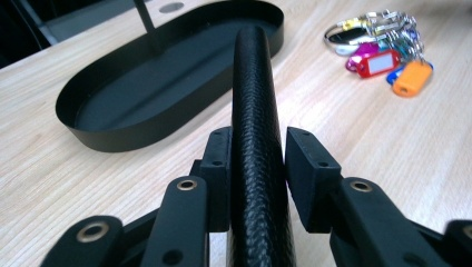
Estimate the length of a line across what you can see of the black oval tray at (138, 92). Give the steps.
Real span ≈ 28.2 cm
Opposite edges: (71, 131), (282, 14)
Apparent span = √((282 - 71)² + (131 - 14)²) = 241 px
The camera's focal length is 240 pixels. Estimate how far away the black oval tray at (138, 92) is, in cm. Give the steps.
Distance from the camera = focal length · real span / apparent span = 240 · 28.2 / 241 = 28.1 cm
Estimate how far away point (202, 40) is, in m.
0.35
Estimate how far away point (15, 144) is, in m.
0.26
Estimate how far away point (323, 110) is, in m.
0.23
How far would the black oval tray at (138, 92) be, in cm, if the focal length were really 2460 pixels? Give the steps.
Distance from the camera = focal length · real span / apparent span = 2460 · 28.2 / 241 = 287.9 cm
